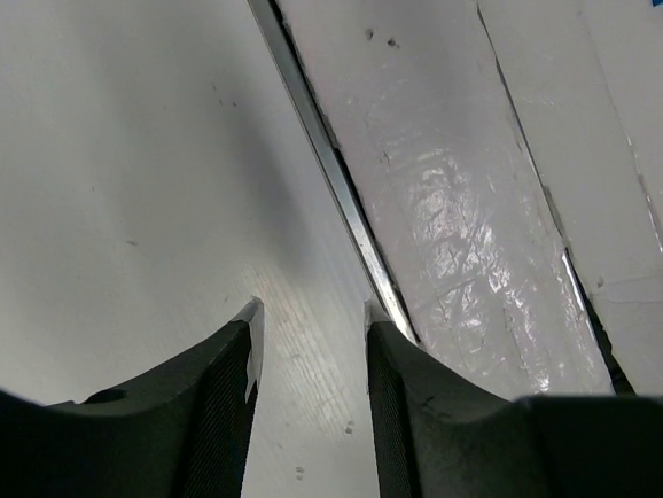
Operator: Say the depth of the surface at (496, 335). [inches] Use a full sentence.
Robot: The camera is separated from the surface at (496, 335) by 9.7 in.
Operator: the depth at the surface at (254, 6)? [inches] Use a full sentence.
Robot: In camera coordinates, the surface at (254, 6) has a depth of 8.8 in.
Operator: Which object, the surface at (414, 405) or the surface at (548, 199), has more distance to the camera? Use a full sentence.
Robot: Of the surface at (414, 405) and the surface at (548, 199), the one farther from the camera is the surface at (548, 199).
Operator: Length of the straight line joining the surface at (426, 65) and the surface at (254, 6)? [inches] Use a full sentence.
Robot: The direct distance between the surface at (426, 65) and the surface at (254, 6) works out to 3.6 in.
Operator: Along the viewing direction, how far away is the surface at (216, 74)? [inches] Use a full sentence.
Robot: The camera depth at the surface at (216, 74) is 9.0 in.
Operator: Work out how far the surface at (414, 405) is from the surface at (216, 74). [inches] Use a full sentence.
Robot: The distance separating the surface at (414, 405) and the surface at (216, 74) is roughly 8.1 in.
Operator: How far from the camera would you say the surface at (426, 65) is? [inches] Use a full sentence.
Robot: Relative to the camera, the surface at (426, 65) sits at a depth of 8.8 in.
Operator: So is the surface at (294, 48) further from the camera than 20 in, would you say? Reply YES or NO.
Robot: NO
